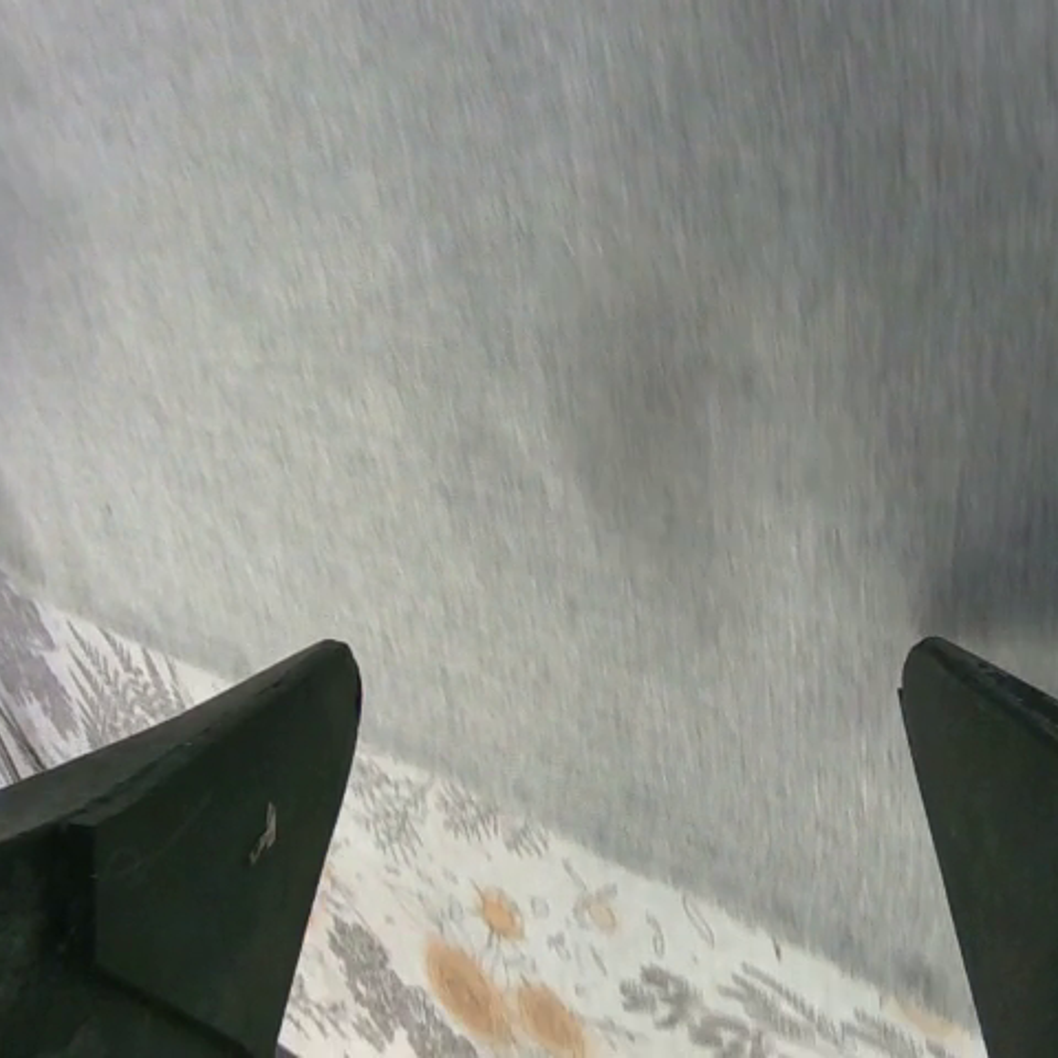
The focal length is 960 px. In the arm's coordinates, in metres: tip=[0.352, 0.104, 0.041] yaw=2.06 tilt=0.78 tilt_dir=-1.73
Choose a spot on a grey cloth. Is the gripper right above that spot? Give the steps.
Grey cloth: pixel (629, 353)
Going straight down, the gripper lands at: (755, 572)
Offset right in the image ≈ -0.028 m
Offset up in the image ≈ 0.037 m
Image right, in the arm's axes = (cos(yaw), sin(yaw)) = (cos(2.06), sin(2.06)) = (-0.470, 0.883)
Image up, in the arm's axes = (-sin(yaw), cos(yaw)) = (-0.883, -0.470)
Move = offset right × image right + offset up × image up = -0.028 × (-0.470, 0.883) + 0.037 × (-0.883, -0.470) = (-0.020, -0.042) m
Target = tip + move = (0.352, 0.104) + (-0.020, -0.042) = (0.332, 0.062) m
Length of the move = √((-0.020)² + (-0.042)²) = 0.047 m
Lined up (within 0.02 m)? 0.047 ≥ 0.02, so no
